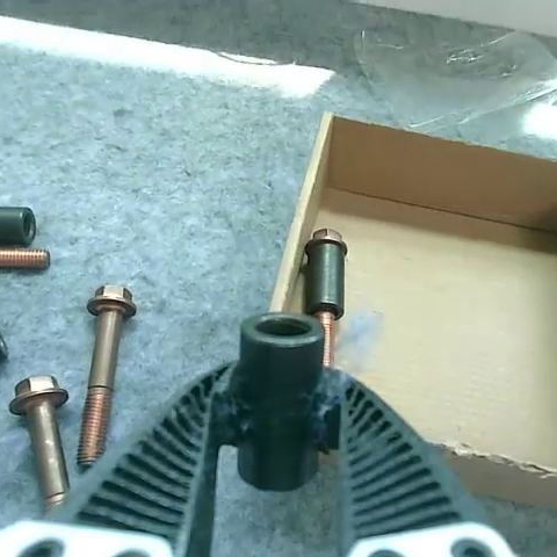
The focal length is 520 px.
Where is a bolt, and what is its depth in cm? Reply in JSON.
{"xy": [38, 395], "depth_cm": 19.7}
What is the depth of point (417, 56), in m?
0.385
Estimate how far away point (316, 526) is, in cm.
19.6
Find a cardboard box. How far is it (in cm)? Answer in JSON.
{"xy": [503, 266], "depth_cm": 27.6}
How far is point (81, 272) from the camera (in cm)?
24.7
